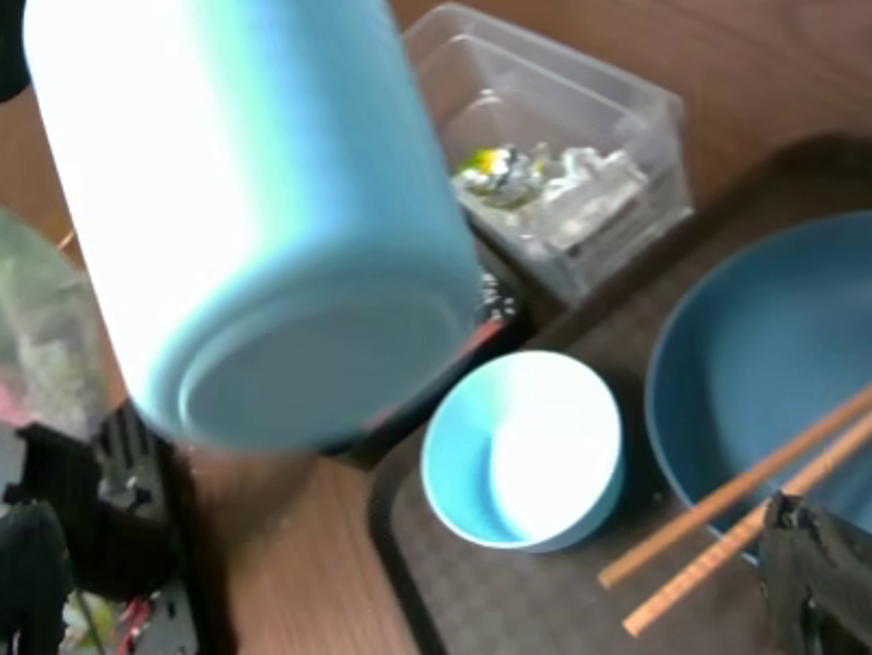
**Question:** How broad is the light blue cup near [522, 440]?
A) 11.6cm
B) 16.5cm
**Answer:** A

